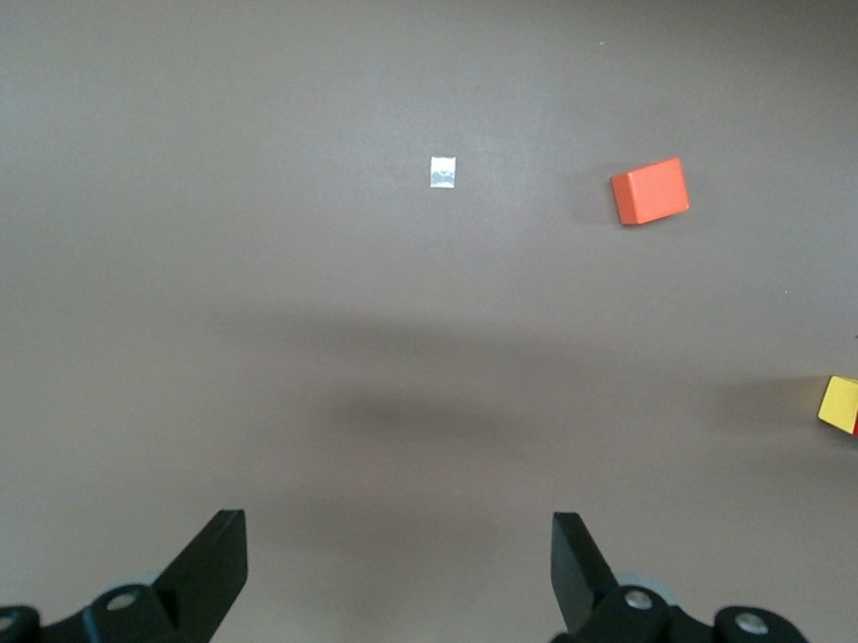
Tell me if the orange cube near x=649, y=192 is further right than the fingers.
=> Yes.
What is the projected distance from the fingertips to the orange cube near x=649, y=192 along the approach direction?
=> Approx. 0.32 m.
